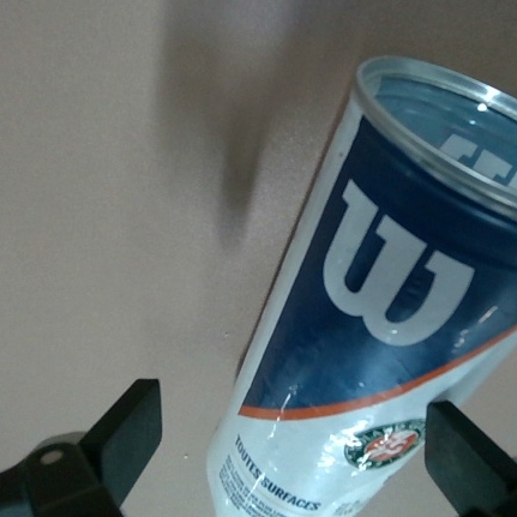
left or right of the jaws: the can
Right.

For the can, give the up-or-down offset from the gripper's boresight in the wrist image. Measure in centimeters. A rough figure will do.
Up: 7 cm.

